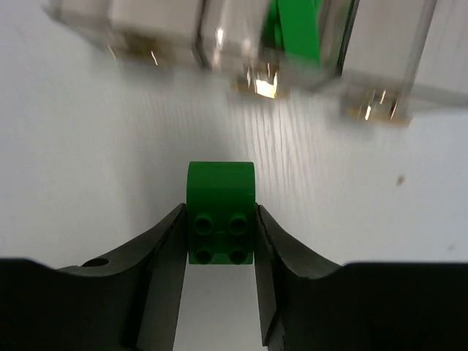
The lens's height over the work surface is 22.0 centimetres.
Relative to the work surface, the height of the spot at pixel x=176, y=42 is 0.0 centimetres.
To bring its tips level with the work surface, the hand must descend 7.5 centimetres.
